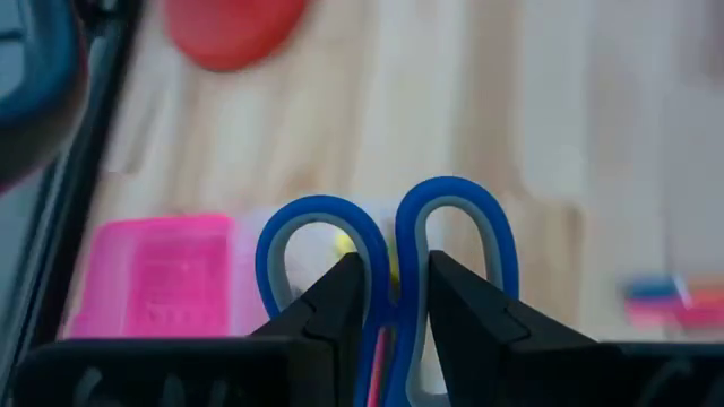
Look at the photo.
The z-distance from the camera to the small blue-handled scissors at (408, 266) is 10.2 centimeters.
A string stretched from the spot at pixel (692, 114) to the small blue-handled scissors at (408, 266) would measure 22.6 centimeters.
Depth-wise, the spot at pixel (196, 319) exceeds the spot at pixel (646, 48) by 4.9 centimeters.
